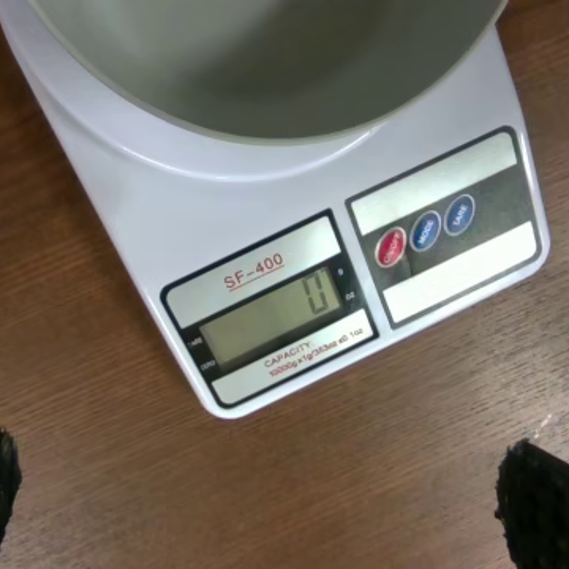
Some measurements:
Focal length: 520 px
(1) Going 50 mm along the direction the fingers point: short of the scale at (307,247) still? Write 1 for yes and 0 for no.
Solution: 1
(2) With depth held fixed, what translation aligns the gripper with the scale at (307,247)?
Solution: Right: 15 mm / up: 2 mm.
